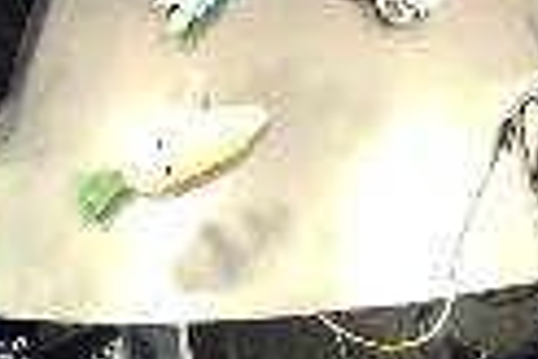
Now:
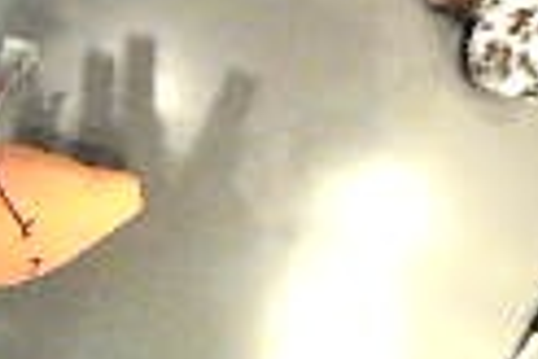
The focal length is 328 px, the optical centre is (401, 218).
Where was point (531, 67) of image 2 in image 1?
[410, 4]
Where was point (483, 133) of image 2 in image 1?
[409, 46]
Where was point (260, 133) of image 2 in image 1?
[300, 81]
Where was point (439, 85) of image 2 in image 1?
[373, 32]
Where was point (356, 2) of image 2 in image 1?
[316, 12]
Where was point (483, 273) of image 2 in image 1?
[441, 118]
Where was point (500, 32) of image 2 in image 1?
out of view
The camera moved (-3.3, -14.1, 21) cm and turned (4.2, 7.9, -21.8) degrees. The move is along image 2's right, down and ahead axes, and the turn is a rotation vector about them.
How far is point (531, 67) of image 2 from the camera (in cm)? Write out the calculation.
In image 1: (410, 4)
Lens distortion: too large to triangulate
Estimated depth ≈ 20.3 cm
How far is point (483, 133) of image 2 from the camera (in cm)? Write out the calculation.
In image 1: (409, 46)
Lens distortion: too large to triangulate
Estimated depth ≈ 27.2 cm
